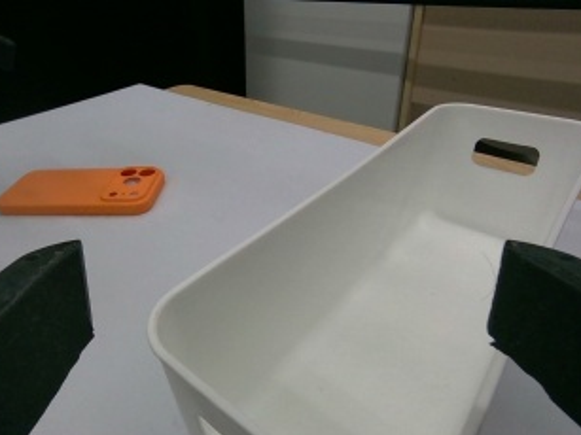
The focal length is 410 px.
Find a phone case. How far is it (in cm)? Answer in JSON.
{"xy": [82, 191], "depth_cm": 38.9}
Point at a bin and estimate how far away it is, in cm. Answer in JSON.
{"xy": [381, 284], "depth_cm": 27.4}
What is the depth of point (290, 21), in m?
1.578
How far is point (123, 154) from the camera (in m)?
0.488
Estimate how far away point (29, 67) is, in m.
1.061
